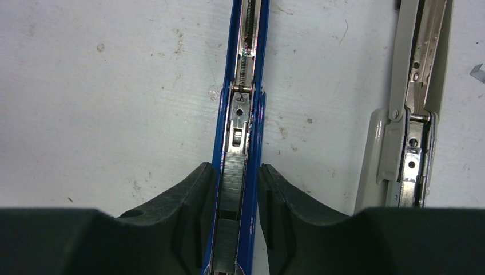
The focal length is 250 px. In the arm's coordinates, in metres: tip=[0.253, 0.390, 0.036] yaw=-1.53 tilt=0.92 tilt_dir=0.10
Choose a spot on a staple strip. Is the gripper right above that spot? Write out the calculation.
Staple strip: pixel (231, 180)
Where the gripper would land: (235, 167)
Offset right in the picture: about -0.002 m
Offset up in the picture: about -0.008 m
Picture right, in the arm's axes = (cos(yaw), sin(yaw)) = (cos(-1.53), sin(-1.53)) = (0.041, -0.999)
Picture up, in the arm's axes = (-sin(yaw), cos(yaw)) = (0.999, 0.041)
Move = offset right * picture right + offset up * picture up = -0.002 * (0.041, -0.999) + (-0.008) * (0.999, 0.041) = (-0.008, 0.002) m
Target = tip + move = (0.253, 0.390) + (-0.008, 0.002) = (0.245, 0.392) m
Distance to move = sqrt((-0.008)^2 + 0.002^2) = 0.008 m
Lined up (within 0.02 m)? 0.008 < 0.02, so yes
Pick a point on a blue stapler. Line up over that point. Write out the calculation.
Blue stapler: pixel (242, 108)
Where the gripper would land: (235, 167)
Offset right in the picture: about 0.003 m
Offset up in the picture: about 0.036 m
Picture right, in the arm's axes = (cos(yaw), sin(yaw)) = (cos(-1.53), sin(-1.53)) = (0.041, -0.999)
Picture up, in the arm's axes = (-sin(yaw), cos(yaw)) = (0.999, 0.041)
Move = offset right * picture right + offset up * picture up = 0.003 * (0.041, -0.999) + 0.036 * (0.999, 0.041) = (0.036, -0.002) m
Target = tip + move = (0.253, 0.390) + (0.036, -0.002) = (0.289, 0.388) m
Distance to move = sqrt(0.036^2 + (-0.002)^2) = 0.036 m
Already lined up (within 0.02 m)? 0.036 >= 0.02, so no
